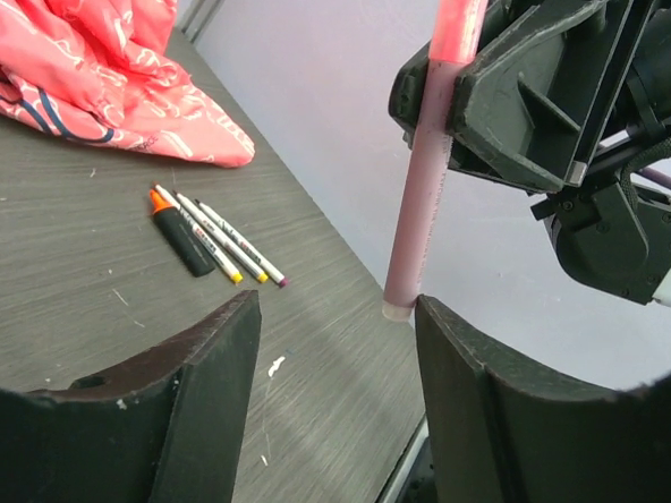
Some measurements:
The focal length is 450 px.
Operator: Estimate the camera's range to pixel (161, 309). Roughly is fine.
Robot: 0.37 m
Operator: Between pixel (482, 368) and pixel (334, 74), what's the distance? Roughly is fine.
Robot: 0.68 m
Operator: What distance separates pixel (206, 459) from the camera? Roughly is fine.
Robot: 0.08 m
